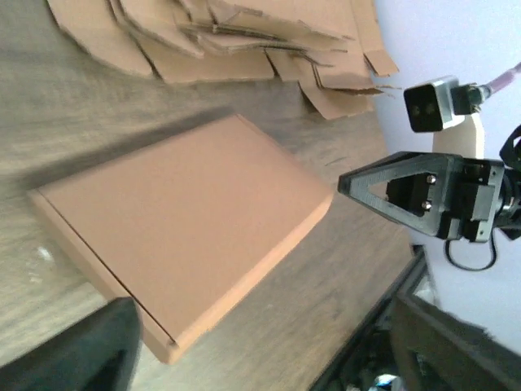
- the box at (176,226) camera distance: 211mm
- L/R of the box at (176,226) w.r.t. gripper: left
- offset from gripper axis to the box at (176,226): left by 59mm / down by 34mm
